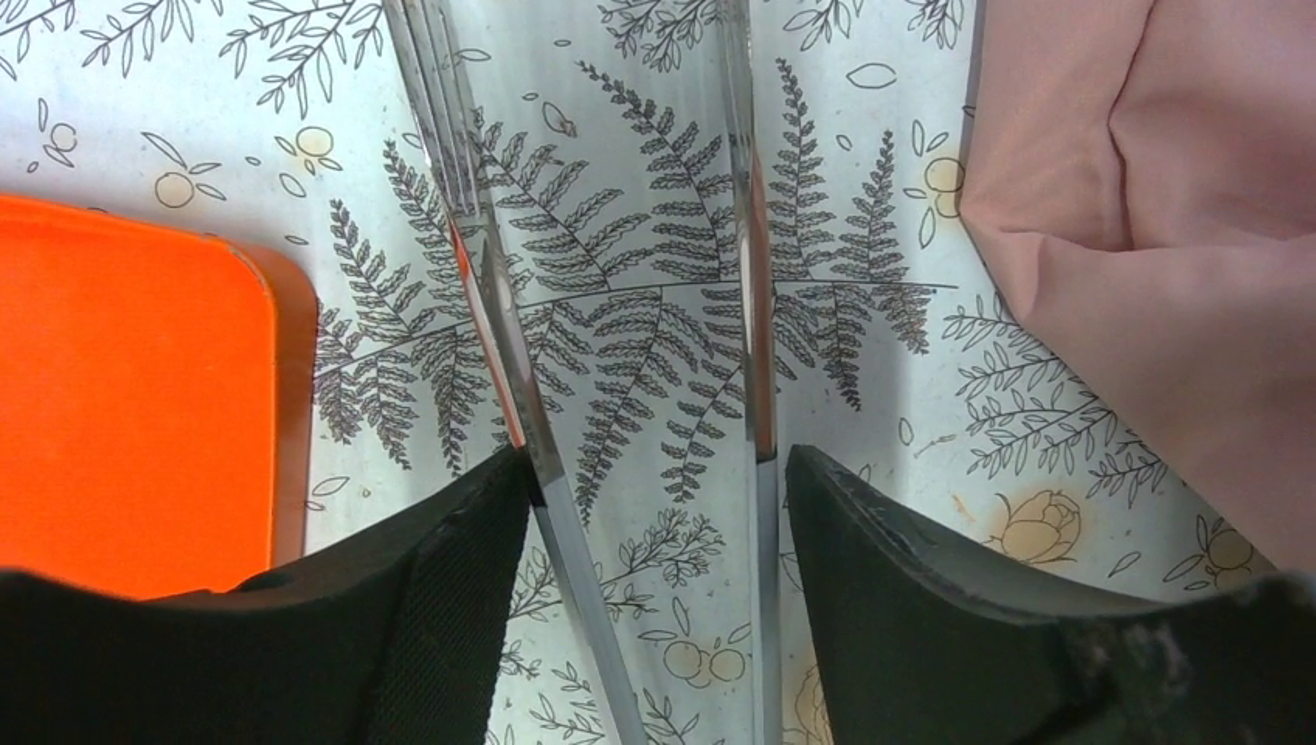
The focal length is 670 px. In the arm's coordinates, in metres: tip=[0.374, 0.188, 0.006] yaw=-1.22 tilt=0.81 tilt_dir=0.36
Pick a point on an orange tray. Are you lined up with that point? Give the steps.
Orange tray: pixel (157, 317)
Spot straight below the gripper: (661, 458)
Error right in the image ~ -0.114 m
Error up in the image ~ 0.033 m
Image right, in the arm's axes = (cos(yaw), sin(yaw)) = (cos(-1.22), sin(-1.22)) = (0.344, -0.939)
Image up, in the arm's axes = (-sin(yaw), cos(yaw)) = (0.939, 0.344)
Move = error right * image right + error up * image up = -0.114 * (0.344, -0.939) + 0.033 * (0.939, 0.344) = (-0.008, 0.118) m
Target = tip + move = (0.374, 0.188) + (-0.008, 0.118) = (0.366, 0.306) m
Distance to move = sqrt((-0.008)**2 + 0.118**2) = 0.118 m
Lined up (within 0.02 m)? 0.118 >= 0.02, so no
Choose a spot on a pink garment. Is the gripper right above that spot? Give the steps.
Pink garment: pixel (1139, 202)
Spot straight below the gripper: (661, 458)
Error right in the image ~ 0.101 m
Error up in the image ~ 0.055 m
Image right, in the arm's axes = (cos(yaw), sin(yaw)) = (cos(-1.22), sin(-1.22)) = (0.344, -0.939)
Image up, in the arm's axes = (-sin(yaw), cos(yaw)) = (0.939, 0.344)
Move = error right * image right + error up * image up = 0.101 * (0.344, -0.939) + 0.055 * (0.939, 0.344) = (0.086, -0.076) m
Target = tip + move = (0.374, 0.188) + (0.086, -0.076) = (0.460, 0.112) m
Distance to move = sqrt(0.086**2 + (-0.076)**2) = 0.115 m
Lined up (within 0.02 m)? 0.115 >= 0.02, so no
